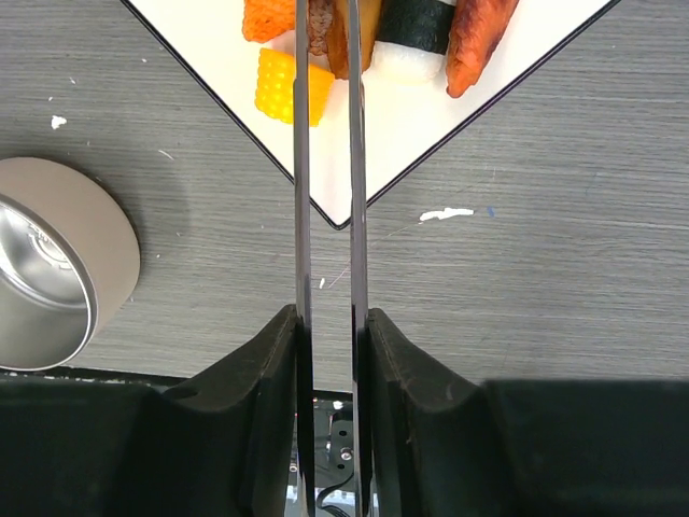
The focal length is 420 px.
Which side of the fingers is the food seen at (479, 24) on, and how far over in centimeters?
5.9 centimetres right
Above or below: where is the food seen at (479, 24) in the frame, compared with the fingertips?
Above
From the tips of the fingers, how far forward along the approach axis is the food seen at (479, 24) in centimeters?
Approximately 10.0 centimetres
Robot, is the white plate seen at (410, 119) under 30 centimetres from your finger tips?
Yep
